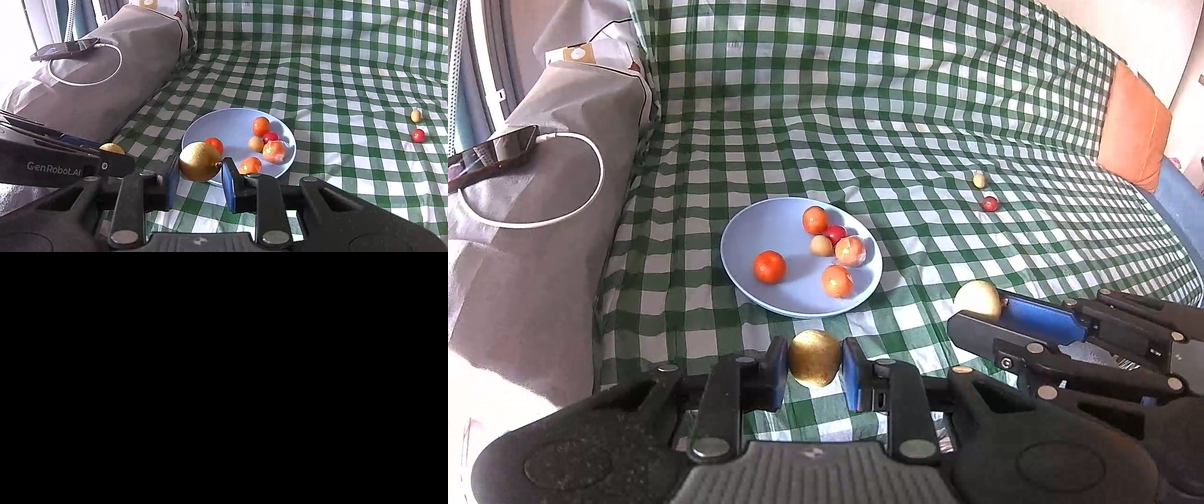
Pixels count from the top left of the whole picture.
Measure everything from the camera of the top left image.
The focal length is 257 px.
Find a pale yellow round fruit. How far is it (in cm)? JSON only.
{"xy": [199, 162], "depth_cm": 13.2}
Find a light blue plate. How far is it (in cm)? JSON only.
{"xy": [227, 123], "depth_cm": 48.4}
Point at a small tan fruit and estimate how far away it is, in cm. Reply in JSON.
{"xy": [415, 115], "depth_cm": 41.7}
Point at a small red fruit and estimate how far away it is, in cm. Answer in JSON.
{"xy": [417, 135], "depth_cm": 37.7}
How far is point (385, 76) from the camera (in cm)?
56.3
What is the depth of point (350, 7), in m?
0.593
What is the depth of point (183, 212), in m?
0.341
